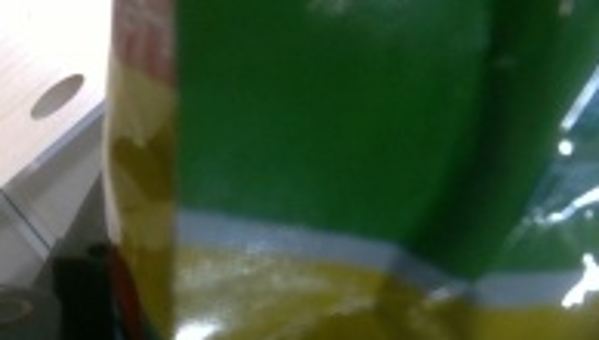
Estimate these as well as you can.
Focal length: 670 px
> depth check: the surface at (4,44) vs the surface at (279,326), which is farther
surface at (4,44)
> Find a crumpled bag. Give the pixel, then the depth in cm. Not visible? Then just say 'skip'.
(393,91), 6 centimetres
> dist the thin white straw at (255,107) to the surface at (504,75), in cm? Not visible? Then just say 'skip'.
skip
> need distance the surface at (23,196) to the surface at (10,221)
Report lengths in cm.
7
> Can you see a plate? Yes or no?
No.
